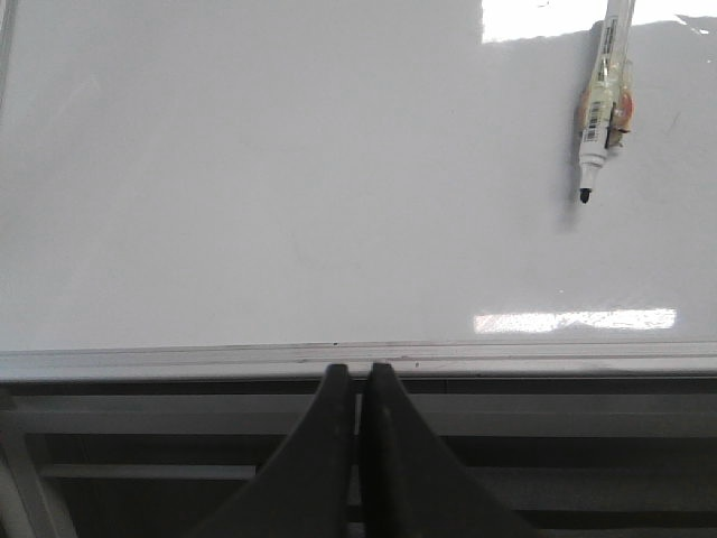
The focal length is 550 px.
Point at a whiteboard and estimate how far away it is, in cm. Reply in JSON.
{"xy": [230, 173], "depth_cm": 35.9}
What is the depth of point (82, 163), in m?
0.374
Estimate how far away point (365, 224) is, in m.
0.342
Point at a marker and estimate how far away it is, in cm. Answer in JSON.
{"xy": [606, 98], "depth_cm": 31.2}
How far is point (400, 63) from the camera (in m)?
0.360
